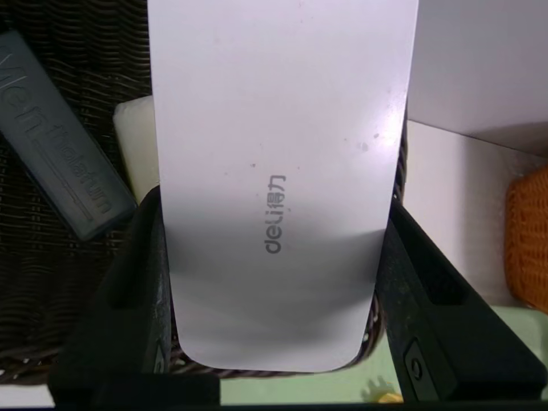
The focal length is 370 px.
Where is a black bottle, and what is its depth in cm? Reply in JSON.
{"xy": [41, 137], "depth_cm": 17.3}
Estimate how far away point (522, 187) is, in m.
0.363
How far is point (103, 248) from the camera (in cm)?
23.8
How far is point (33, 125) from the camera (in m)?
0.172
